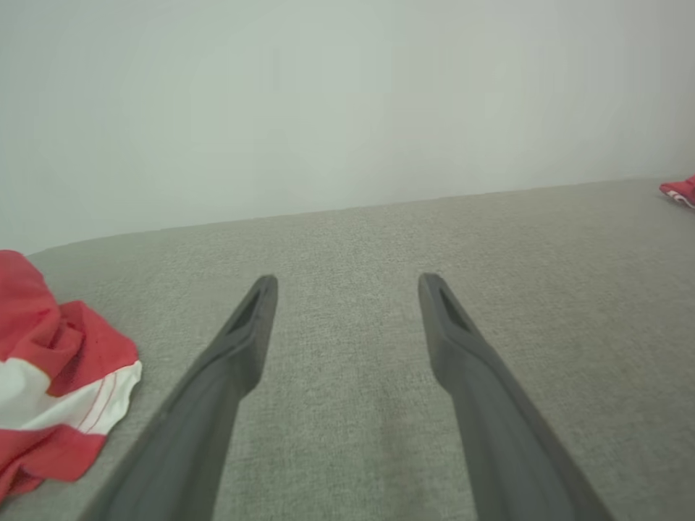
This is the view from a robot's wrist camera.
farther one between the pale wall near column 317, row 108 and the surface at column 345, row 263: The pale wall near column 317, row 108
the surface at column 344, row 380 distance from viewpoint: 168 millimetres
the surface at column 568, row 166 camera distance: 551 millimetres
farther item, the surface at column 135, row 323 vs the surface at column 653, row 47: The surface at column 653, row 47
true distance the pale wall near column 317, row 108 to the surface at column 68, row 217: 379 millimetres
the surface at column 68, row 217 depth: 484 millimetres
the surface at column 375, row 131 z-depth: 487 millimetres
